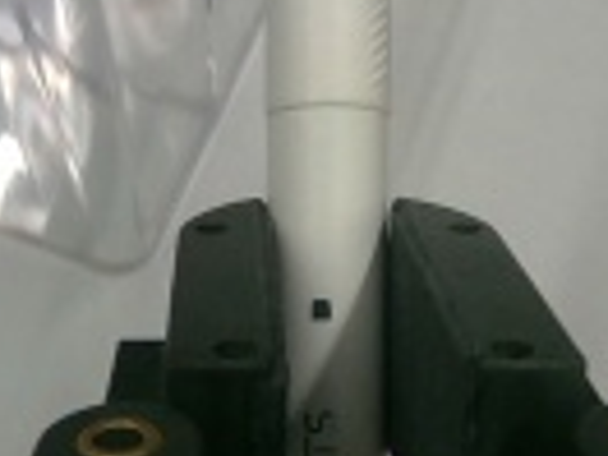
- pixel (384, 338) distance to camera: 0.112 metres
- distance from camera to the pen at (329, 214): 0.109 metres
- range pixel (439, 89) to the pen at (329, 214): 0.129 metres
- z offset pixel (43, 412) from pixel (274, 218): 0.079 metres
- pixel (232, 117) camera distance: 0.228 metres
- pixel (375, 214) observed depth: 0.112 metres
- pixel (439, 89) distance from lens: 0.232 metres
